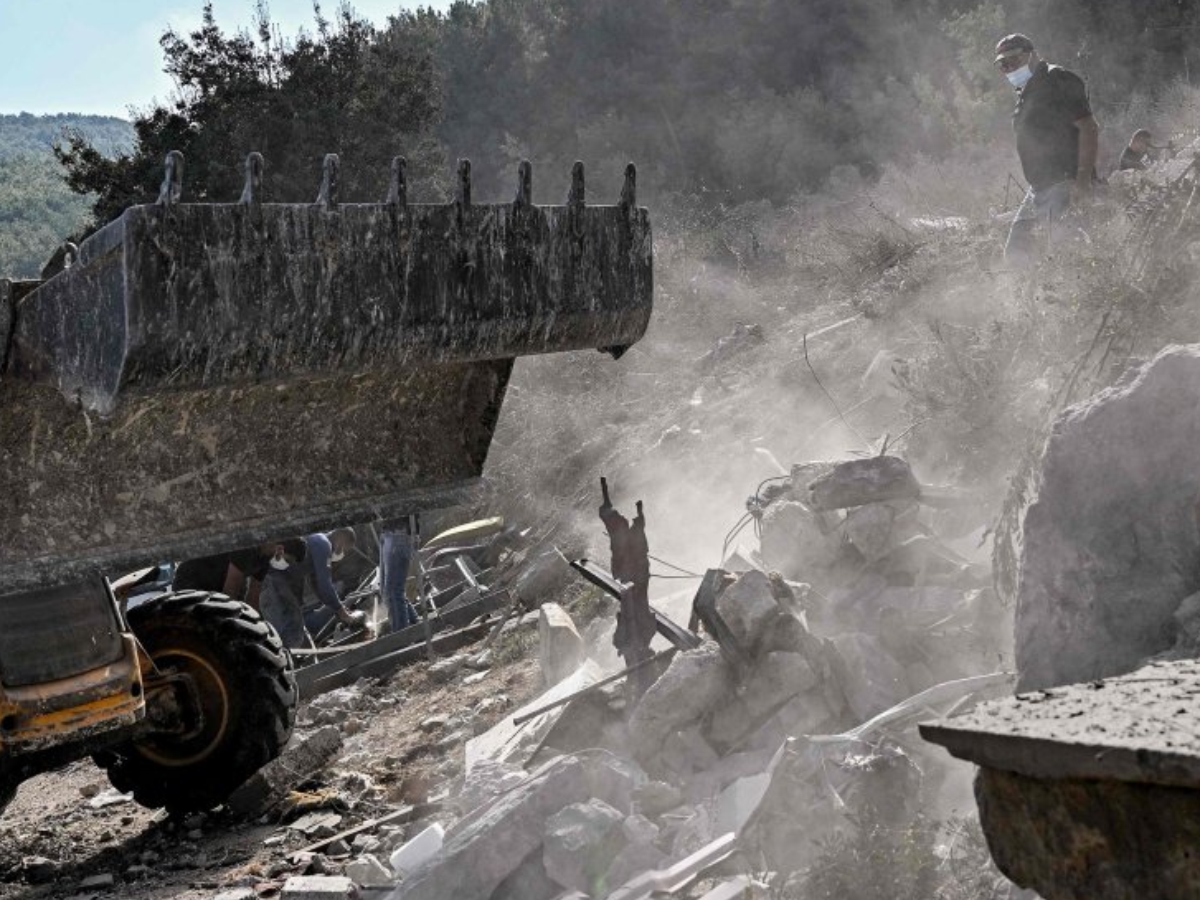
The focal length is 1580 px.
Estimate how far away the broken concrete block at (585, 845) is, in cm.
533.2
